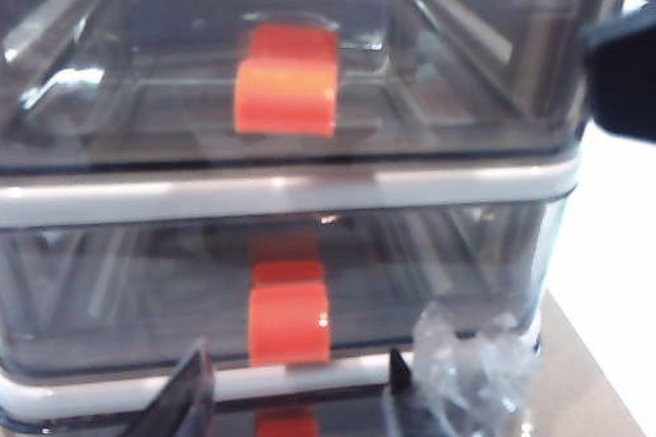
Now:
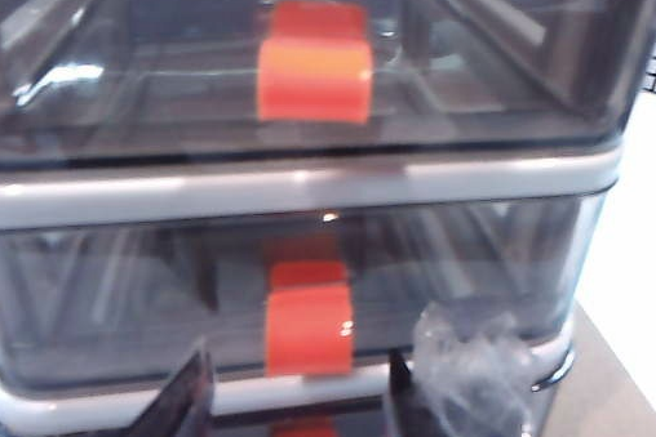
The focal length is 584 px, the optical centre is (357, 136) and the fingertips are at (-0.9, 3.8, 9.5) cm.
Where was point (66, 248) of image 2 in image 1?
[64, 247]
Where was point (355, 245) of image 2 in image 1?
[332, 246]
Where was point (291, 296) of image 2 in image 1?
[272, 292]
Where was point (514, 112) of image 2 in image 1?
[482, 124]
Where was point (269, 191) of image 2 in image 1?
[249, 195]
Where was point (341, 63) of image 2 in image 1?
[309, 82]
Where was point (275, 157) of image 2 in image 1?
[256, 165]
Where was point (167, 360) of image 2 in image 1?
[157, 350]
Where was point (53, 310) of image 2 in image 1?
[52, 304]
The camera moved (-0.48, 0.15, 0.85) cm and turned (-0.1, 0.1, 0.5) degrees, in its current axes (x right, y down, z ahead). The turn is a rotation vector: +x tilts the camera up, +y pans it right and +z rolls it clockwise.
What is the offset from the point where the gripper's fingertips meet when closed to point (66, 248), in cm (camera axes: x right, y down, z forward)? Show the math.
Same point in image 1: (64, 247)
Lens distortion: small
Without the rotation = (64, 247) rotated by (0.1, -0.1, -0.5) degrees = (64, 249)
Parallax in x = 64 - 66 = -2 px, too small to triangulate
Depth ≈ 10.6 cm
Right of the camera = (x - centre x) · depth / focal length = (66 - 357) · 10.6 / 584 = -5.3 cm
Down from the camera = (y - centre y) · depth / focal length = (248 - 136) · 10.6 / 584 = 2.0 cm
Offset = (right, down, depth) - fingertips = (-5.3, 2.0, 10.6) - (-0.9, 3.8, 9.5) = (-4.4, -1.8, 1.1) cm
Between the fingers? no
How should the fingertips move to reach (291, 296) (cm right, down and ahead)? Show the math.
Same point in image 1: (272, 292)
Lens distortion: small
Without the rotation = (272, 292) rotated by (0.1, -0.1, -0.5) degrees = (272, 292)
Parallax in x = 272 - 291 = -19 px
Pixels from centre = 272 - 357 = -85 px
Depth = (focal length · move right - pixels from centre · move ahead) / parallax = (584 · (-0.48) - (-85) · 0.85) / (-19) = (-280.32 - (-72.25)) / (-19) = -208.07 / (-19) = 11.0 cm
Right of the camera = (x - centre x) · depth / focal length = (291 - 357) · 11.0 / 584 = -1.2 cm
Down from the camera = (y - centre y) · depth / focal length = (296 - 136) · 11.0 / 584 = 3.0 cm
Offset = (right, down, depth) - fingertips = (-1.2, 3.0, 11.0) - (-0.9, 3.8, 9.5) = (-0.3, -0.8, 1.5) cm
Between the fingers? no
